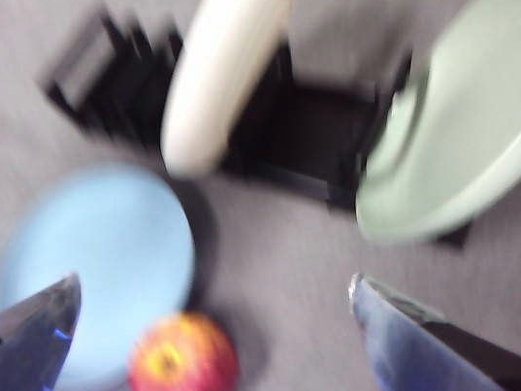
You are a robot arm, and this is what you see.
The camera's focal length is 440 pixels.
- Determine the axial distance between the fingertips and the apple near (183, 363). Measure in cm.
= 10.6
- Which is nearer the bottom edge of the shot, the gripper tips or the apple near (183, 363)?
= the apple near (183, 363)
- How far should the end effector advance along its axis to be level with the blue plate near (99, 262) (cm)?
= 24.6
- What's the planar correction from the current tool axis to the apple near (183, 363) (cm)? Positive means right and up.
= [-2.1, -12.2]
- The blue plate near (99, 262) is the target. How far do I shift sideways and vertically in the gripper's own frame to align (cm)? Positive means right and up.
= [-11.0, -12.8]
